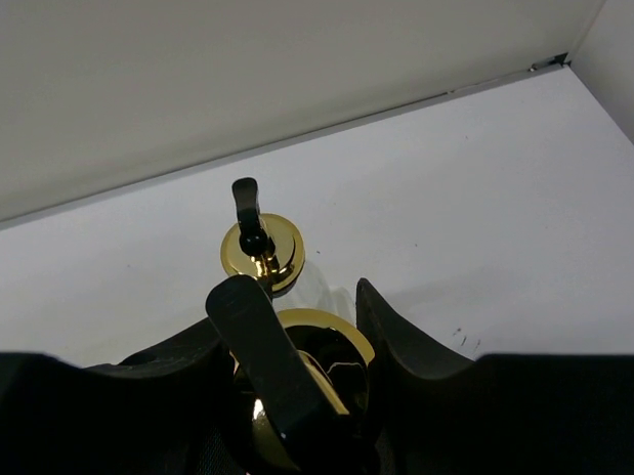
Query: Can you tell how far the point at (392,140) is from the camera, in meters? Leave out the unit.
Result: 0.513
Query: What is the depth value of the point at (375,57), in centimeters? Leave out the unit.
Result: 46.9
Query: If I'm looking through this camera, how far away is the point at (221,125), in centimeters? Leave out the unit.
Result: 49.6
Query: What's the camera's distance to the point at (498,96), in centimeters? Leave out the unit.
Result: 52.8
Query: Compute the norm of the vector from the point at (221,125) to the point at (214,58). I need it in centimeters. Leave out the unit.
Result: 9.8
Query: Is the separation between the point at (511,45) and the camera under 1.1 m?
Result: Yes
